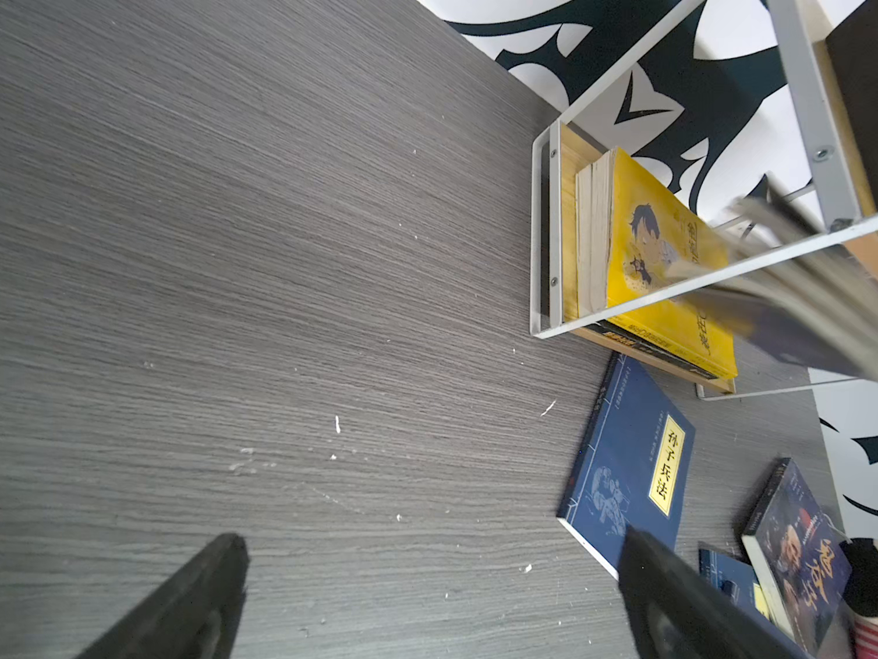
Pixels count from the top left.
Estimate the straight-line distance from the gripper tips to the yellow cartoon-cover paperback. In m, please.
0.354 m.
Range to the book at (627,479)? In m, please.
0.359 m.
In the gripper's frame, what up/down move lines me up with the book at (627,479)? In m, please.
Down: 0.183 m.
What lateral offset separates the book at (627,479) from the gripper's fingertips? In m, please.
Right: 0.184 m.
